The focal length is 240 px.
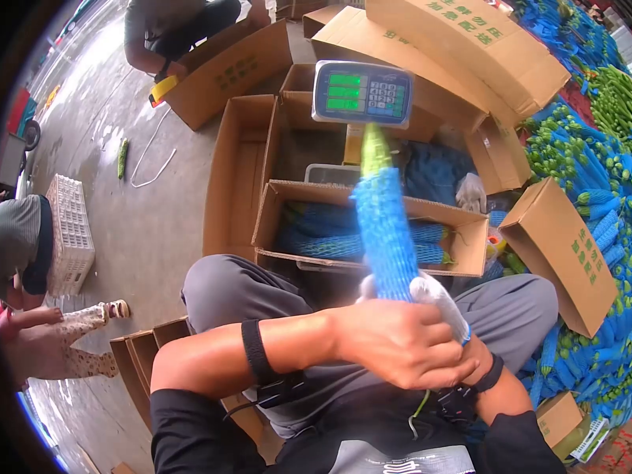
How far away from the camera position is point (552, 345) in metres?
0.49

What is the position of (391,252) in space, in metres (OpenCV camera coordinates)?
(0.085, 0.017, 0.264)

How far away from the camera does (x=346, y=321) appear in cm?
23.4

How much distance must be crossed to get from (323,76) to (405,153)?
451 millimetres

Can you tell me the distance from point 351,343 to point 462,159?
86.8 cm

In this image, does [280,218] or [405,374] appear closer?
[405,374]

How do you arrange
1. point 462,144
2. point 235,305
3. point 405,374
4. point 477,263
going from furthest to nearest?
point 462,144
point 477,263
point 235,305
point 405,374

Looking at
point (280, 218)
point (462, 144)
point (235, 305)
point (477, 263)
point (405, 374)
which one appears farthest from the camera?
point (462, 144)

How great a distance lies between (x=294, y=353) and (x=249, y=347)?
0.156ft

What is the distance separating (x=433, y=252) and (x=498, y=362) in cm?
43.2

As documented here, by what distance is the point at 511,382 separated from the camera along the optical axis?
228mm

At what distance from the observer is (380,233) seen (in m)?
0.28

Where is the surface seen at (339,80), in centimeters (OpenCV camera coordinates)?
(4.0, -37.5, 49.0)

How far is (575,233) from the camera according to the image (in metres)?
0.39

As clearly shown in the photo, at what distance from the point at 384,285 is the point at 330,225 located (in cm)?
38.0

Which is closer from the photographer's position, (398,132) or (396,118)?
(396,118)

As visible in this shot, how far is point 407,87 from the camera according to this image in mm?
474

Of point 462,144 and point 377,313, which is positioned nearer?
point 377,313

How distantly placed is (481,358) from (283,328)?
0.28m

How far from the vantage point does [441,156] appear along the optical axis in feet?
2.59

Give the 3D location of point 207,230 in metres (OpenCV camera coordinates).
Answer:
(-0.307, -0.018, 0.632)

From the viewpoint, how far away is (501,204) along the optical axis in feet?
2.36

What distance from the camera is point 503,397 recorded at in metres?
0.22
